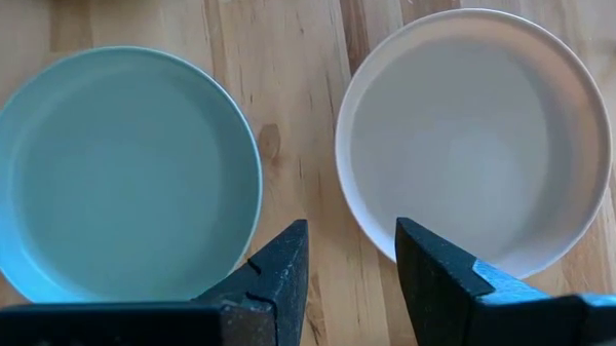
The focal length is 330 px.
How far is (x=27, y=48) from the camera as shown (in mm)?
250

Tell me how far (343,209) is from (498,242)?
0.375ft

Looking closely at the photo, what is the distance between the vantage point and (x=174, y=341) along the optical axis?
0.04m

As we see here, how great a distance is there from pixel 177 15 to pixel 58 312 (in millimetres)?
258

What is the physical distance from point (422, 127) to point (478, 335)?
0.20 metres

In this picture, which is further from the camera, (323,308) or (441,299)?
(323,308)

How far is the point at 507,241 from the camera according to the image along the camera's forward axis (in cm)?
23.3

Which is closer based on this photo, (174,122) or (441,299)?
(441,299)

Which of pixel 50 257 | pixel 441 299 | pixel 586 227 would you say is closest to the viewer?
pixel 441 299

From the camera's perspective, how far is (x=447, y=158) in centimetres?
23.6

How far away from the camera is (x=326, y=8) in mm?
244

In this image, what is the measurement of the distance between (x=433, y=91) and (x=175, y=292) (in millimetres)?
231

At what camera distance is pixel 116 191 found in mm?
241

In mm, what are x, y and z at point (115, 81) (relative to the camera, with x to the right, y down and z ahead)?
(-136, -64, 241)

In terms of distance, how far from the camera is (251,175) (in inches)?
8.93

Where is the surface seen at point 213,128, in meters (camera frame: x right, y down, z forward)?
(-0.066, -0.031, 0.238)

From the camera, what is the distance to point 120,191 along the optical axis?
0.24 meters
